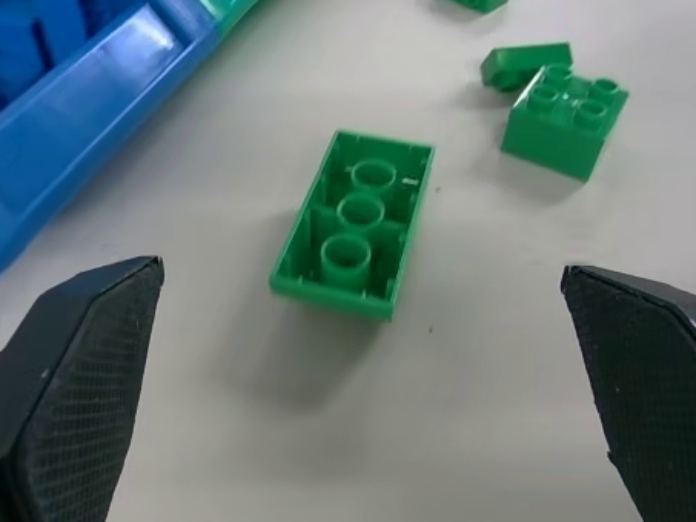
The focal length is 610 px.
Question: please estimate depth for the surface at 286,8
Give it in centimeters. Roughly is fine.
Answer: approx. 29 cm

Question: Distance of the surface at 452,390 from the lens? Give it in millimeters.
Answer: approx. 155 mm

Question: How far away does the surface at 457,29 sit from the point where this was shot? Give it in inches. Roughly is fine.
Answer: approx. 11 in

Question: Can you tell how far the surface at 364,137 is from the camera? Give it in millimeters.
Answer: approx. 184 mm

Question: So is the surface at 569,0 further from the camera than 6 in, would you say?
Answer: yes

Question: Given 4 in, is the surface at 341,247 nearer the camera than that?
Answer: no

